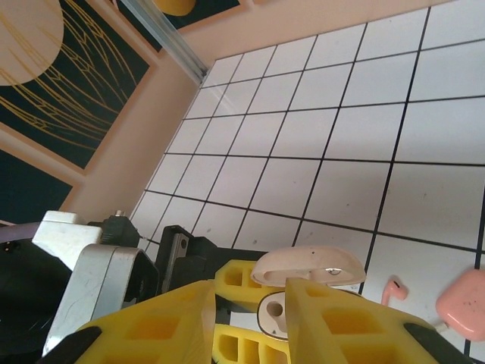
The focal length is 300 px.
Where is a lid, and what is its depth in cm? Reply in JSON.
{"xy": [330, 265], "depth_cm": 12.8}
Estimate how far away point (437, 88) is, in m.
0.407
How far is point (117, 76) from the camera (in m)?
0.694
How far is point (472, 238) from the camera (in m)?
0.304
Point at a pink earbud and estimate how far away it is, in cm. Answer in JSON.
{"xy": [395, 290], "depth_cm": 30.9}
